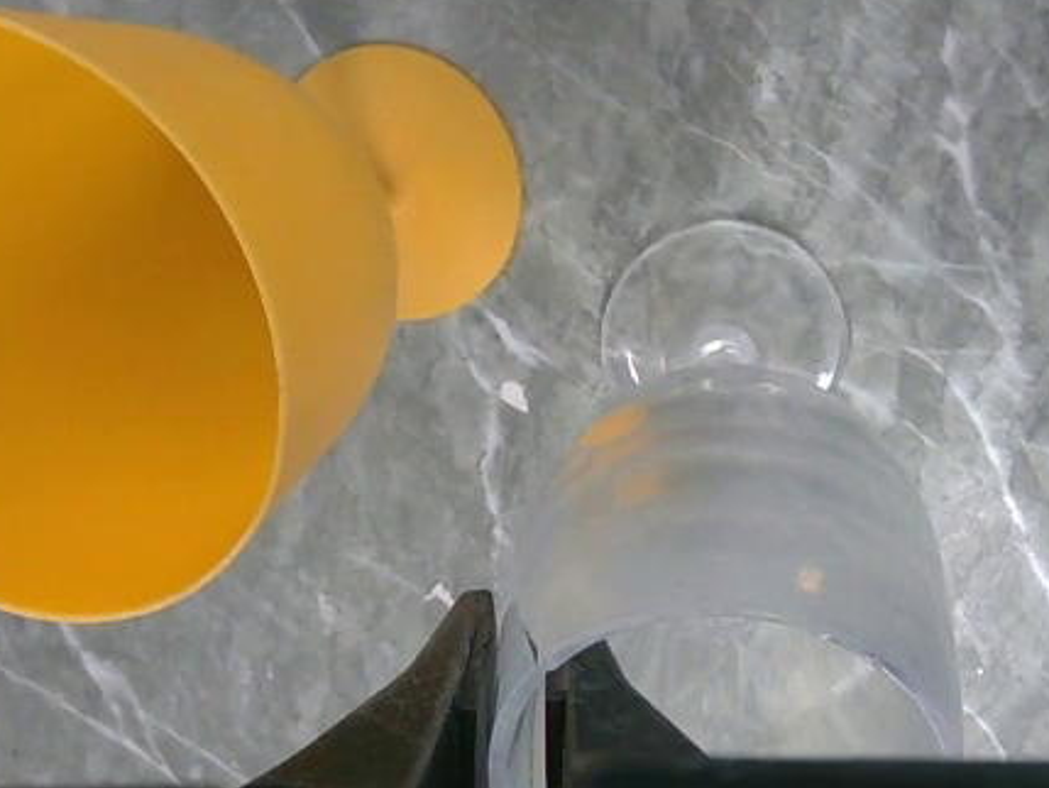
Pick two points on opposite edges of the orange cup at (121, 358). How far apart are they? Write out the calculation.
True span ≈ 8.3 cm
Edges: (96, 620), (154, 31)
Span in pixels = √((154 - 96)² + (620 - 31)²) = 592 px
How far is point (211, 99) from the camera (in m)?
0.123
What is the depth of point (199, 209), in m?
0.205
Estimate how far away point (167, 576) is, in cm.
14.1
